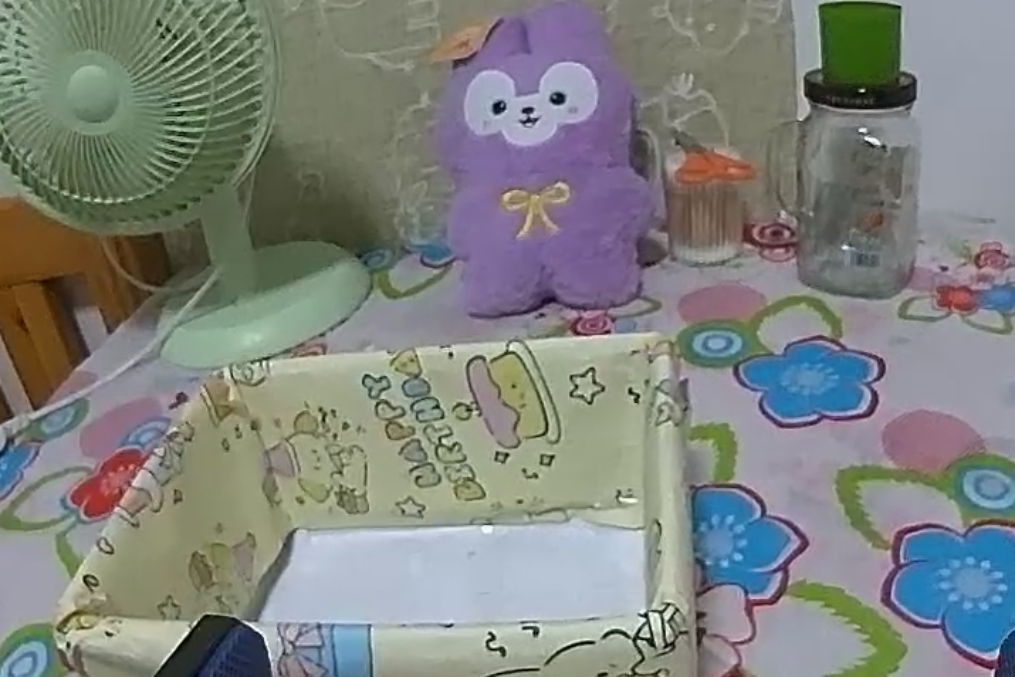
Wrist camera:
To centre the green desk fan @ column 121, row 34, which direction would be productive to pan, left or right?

Left.

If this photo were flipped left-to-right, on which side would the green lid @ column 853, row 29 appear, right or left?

Left.

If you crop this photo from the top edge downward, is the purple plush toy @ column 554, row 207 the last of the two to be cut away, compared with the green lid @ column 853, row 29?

Yes.

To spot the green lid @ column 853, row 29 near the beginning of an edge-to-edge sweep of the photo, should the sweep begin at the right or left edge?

Right.

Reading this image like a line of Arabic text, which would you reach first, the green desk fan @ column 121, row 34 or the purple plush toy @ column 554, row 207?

The purple plush toy.

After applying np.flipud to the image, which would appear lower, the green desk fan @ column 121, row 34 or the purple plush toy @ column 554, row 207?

The green desk fan.

